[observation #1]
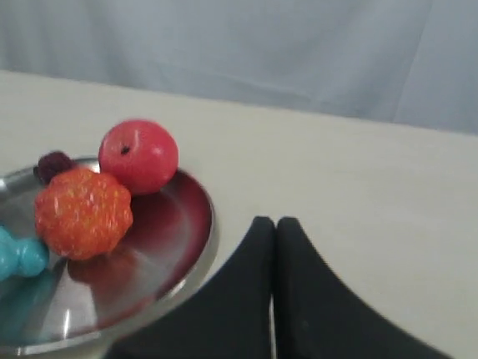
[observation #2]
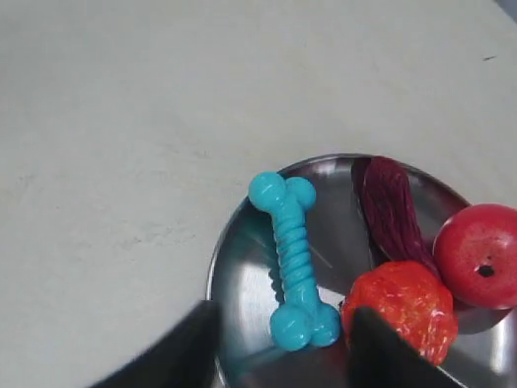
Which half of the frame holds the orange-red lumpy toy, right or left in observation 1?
Left.
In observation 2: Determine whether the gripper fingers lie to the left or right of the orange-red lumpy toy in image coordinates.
Left.
